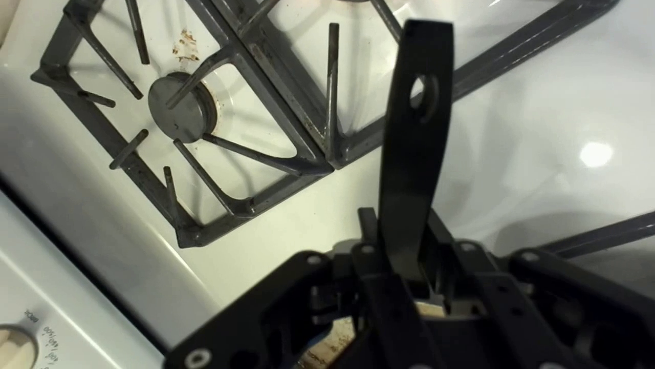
[request] What's the distance to the spot at (302, 259) from the camera position? I need it in cm. Reply in plain English.
[reply] It's roughly 11.9 centimeters from the lens.
[request] Say the depth of the spot at (181, 157). I need it in cm. Reply in plain English.
[reply] Somewhere near 42.4 centimeters.
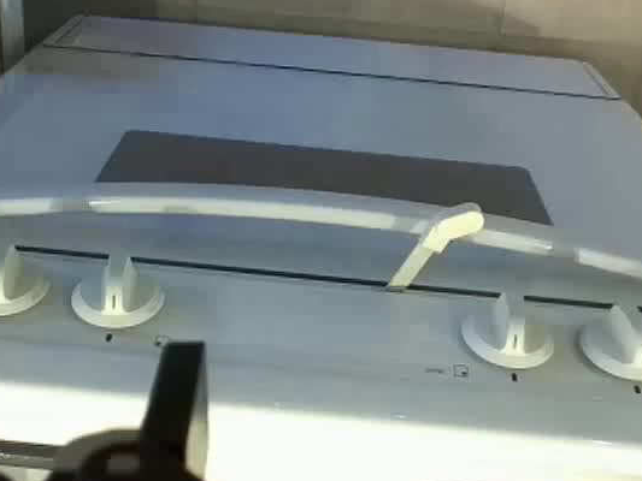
[request] What's the distance to the spot at (590, 41) from the camera position? I need it in cm. Reply in plain English.
[reply] It's roughly 127.3 centimeters from the lens.
[request] Say the depth of the spot at (577, 211). I need it in cm. Reply in plain English.
[reply] Somewhere near 75.6 centimeters.
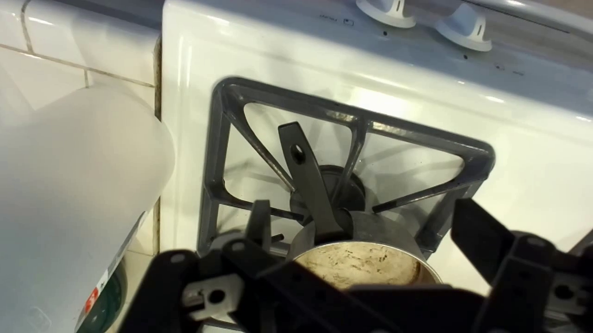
[request] What's the distance to the spot at (316, 41) from the camera position? I need it in cm. Reply in plain English.
[reply] It's roughly 26.3 centimeters from the lens.
[request] Say the depth of the spot at (130, 294). I need it in cm. Reply in plain English.
[reply] Somewhere near 46.7 centimeters.
